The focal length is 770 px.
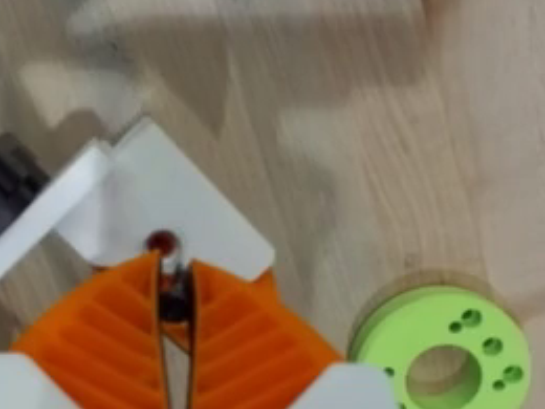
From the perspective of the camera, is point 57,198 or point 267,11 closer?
point 57,198

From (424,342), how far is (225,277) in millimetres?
235

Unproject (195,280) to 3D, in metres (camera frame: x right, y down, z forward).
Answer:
(-0.018, 0.018, 0.180)

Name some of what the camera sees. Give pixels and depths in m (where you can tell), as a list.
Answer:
- flat green ring (443, 370)
- thin black screw (170, 282): 0.183 m

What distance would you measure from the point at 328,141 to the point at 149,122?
0.634 feet

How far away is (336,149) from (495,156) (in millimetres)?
78

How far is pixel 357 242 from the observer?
1.309 feet

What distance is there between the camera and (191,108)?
37.6cm

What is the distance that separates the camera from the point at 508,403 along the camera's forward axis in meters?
0.404

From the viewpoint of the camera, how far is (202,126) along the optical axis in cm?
37.8

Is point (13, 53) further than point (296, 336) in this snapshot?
Yes

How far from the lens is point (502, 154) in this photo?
1.306 feet

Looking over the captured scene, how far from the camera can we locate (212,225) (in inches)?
8.33

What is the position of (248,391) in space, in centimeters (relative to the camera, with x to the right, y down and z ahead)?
(-0.5, 4.0, 16.1)

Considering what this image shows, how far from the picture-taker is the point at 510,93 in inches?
15.45

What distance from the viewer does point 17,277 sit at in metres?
0.384

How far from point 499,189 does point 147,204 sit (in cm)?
24.3

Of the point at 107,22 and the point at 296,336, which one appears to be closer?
the point at 296,336
